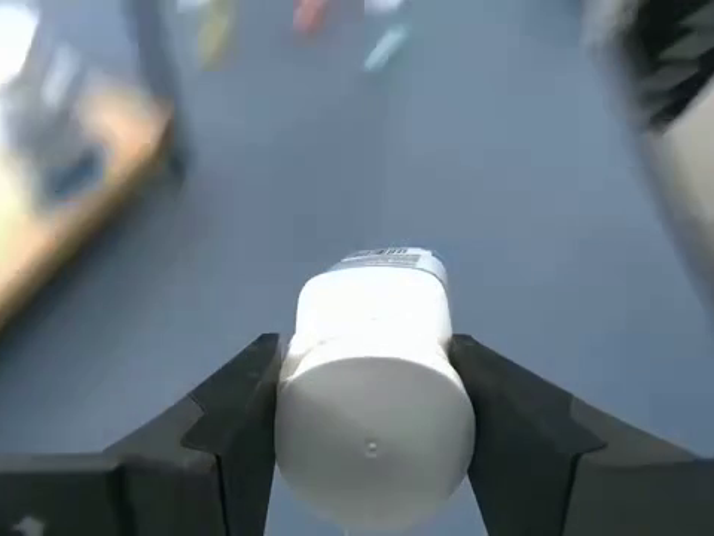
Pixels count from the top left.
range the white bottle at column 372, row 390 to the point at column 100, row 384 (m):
0.226
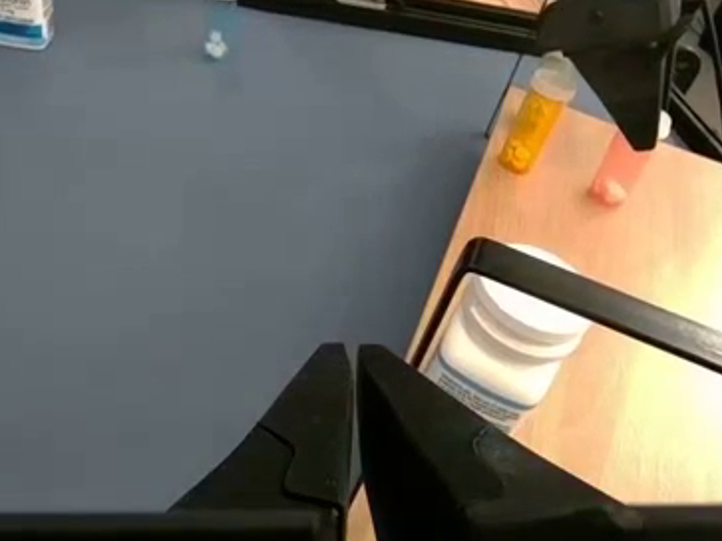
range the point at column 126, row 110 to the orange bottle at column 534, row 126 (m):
0.277
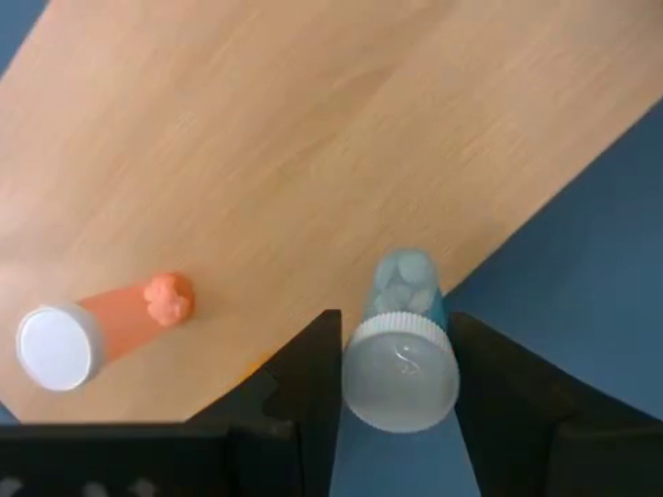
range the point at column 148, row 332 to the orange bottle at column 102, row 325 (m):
0.029
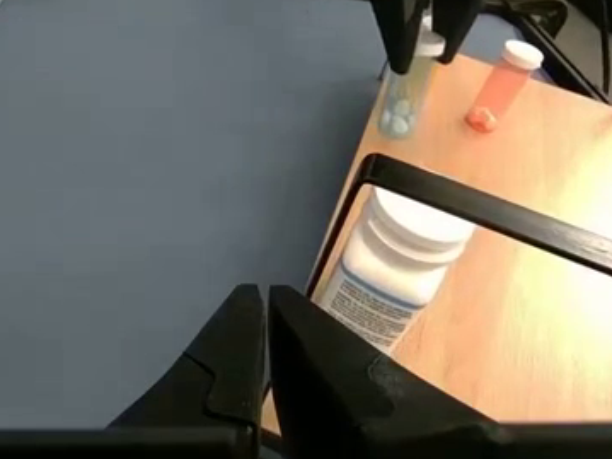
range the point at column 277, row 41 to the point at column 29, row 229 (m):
0.321
